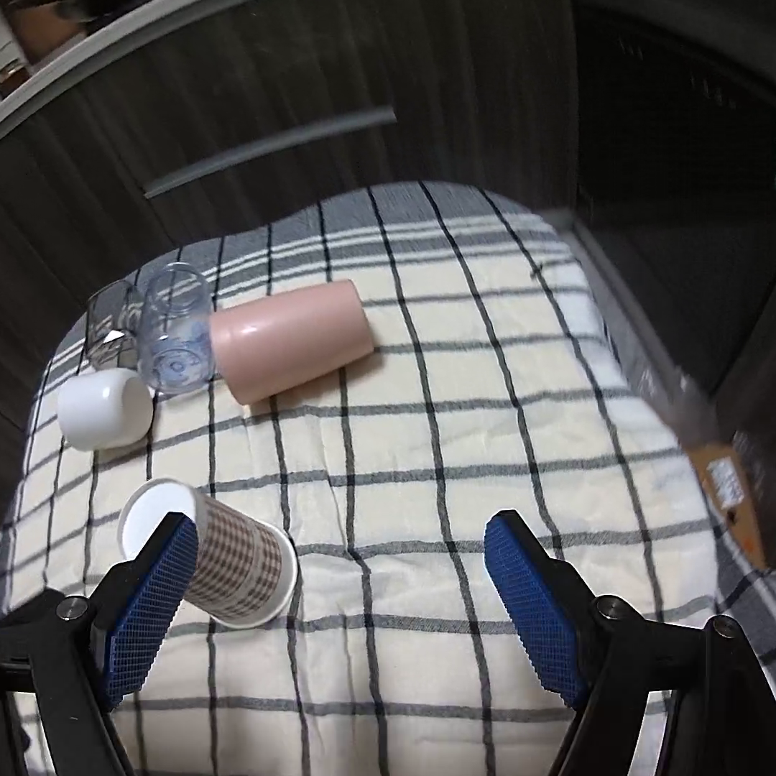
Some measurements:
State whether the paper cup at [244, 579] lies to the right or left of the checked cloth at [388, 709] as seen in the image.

left

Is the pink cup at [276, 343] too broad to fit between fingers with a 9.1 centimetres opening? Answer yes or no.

no

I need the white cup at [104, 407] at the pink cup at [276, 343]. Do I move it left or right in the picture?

right

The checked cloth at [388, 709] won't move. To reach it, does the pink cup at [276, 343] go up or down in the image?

down

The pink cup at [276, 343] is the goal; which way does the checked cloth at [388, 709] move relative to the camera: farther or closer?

farther

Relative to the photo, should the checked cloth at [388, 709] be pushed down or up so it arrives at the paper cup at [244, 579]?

up

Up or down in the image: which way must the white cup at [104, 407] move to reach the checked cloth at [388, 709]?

down

